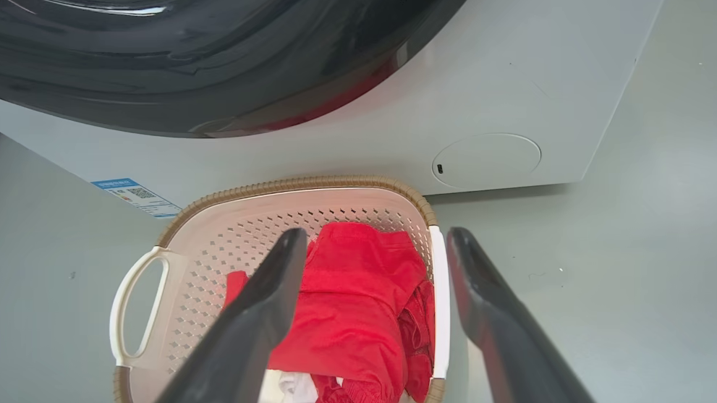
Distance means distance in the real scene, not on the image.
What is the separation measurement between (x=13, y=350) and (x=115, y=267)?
23.2cm

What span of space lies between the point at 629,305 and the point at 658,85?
290mm

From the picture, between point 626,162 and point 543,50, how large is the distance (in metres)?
0.22

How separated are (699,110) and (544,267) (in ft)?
0.89

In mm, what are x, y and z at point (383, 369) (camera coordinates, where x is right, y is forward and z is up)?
(18, 254, -124)

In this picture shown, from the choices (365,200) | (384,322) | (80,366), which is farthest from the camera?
(80,366)

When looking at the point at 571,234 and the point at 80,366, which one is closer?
the point at 571,234

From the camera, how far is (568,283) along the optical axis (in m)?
0.35

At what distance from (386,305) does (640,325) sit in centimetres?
25.2

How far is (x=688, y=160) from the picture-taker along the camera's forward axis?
1.205 ft

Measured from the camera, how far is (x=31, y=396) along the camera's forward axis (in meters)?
0.55

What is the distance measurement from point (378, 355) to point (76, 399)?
1.706 feet

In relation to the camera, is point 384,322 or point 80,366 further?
point 80,366

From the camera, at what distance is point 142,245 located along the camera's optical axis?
62.0cm

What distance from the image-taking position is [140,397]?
29.8 centimetres

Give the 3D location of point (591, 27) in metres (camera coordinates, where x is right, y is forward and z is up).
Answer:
(0.168, 0.252, 0.126)

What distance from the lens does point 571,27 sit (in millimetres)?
253

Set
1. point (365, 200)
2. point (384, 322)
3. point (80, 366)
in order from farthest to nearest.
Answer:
point (80, 366)
point (365, 200)
point (384, 322)

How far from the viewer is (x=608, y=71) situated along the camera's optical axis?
11.00 inches

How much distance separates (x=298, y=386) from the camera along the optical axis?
12.35 inches

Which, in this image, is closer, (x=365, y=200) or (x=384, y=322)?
(x=384, y=322)

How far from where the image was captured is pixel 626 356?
303 mm

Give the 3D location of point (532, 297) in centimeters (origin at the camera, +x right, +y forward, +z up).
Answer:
(18.5, 35.8, -10.2)
